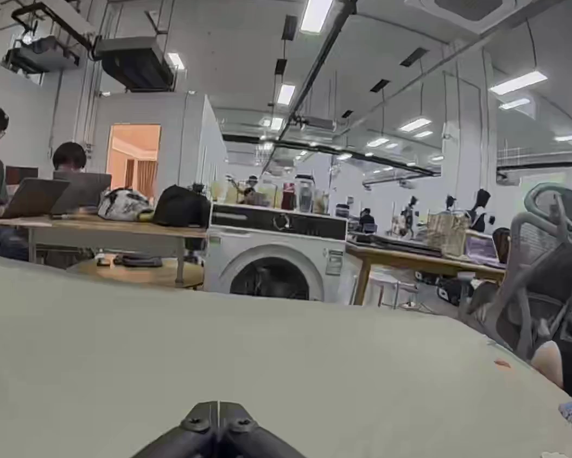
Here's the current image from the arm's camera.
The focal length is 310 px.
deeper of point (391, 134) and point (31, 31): Point (391, 134).
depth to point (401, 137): 8.20 m.
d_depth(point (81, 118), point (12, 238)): 3.82 m.
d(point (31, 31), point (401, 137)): 8.73 m.
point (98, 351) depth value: 0.43 m.
